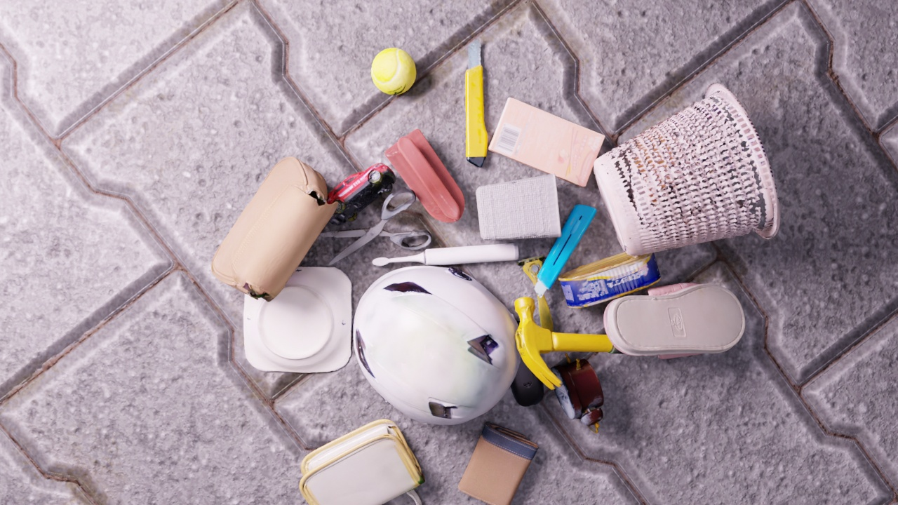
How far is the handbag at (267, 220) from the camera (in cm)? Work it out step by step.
Edges: (316, 170), (236, 289)
Physical span across the line of sight ≈ 20.1 cm
Span in pixels = √((316 − 236)² + (289 − 170)²) = 143 px
Focal length ≈ 640 px
Depth = focal length × physical span / span in pixels = 640 × 20.1 / 143 = 90.0 cm
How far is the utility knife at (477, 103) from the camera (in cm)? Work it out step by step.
Edges: (475, 40), (477, 166)
Physical span across the line of sight ≈ 19.0 cm
Span in pixels = √((477 − 475)² + (166 − 40)²) = 126 px
Depth = focal length × physical span / span in pixels = 640 × 19.0 / 126 = 96.5 cm
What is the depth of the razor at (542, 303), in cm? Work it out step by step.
Edges: (531, 257), (541, 327)
Physical span across the line of sight ≈ 10.8 cm
Span in pixels = √((541 − 531)² + (327 − 257)²) = 71 px
Depth = focal length × physical span / span in pixels = 640 × 10.8 / 71 = 97.4 cm
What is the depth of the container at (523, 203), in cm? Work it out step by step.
Edges: (477, 207), (559, 207)
Physical span across the line of sight ≈ 12.0 cm
Span in pixels = 559 − 477 = 82 px
Depth = focal length × physical span / span in pixels = 640 × 12.0 / 82 = 93.7 cm
